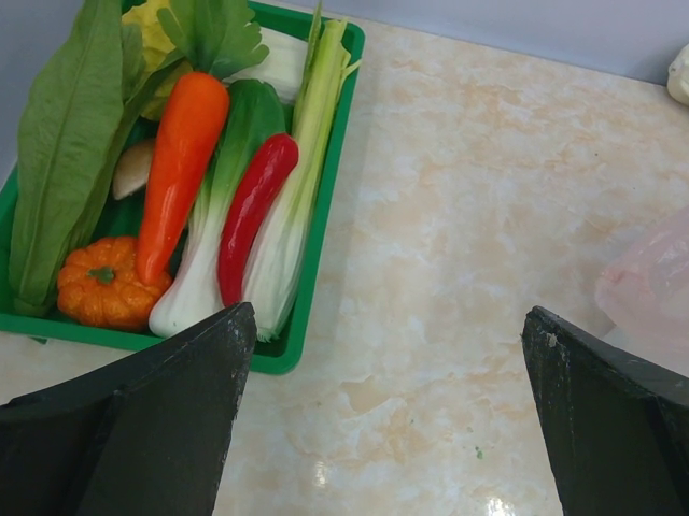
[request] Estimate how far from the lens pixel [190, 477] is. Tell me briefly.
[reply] Looking through the camera, pixel [190, 477] is about 10.6 cm away.
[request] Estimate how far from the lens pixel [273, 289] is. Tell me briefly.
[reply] Looking through the camera, pixel [273, 289] is about 36.7 cm away.
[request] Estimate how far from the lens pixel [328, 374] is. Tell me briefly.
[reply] Looking through the camera, pixel [328, 374] is about 39.5 cm away.
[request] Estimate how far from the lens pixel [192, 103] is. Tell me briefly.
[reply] Looking through the camera, pixel [192, 103] is about 37.3 cm away.
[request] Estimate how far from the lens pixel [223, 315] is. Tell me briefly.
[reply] Looking through the camera, pixel [223, 315] is about 13.4 cm away.
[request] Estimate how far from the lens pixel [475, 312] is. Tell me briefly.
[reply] Looking through the camera, pixel [475, 312] is about 42.9 cm away.
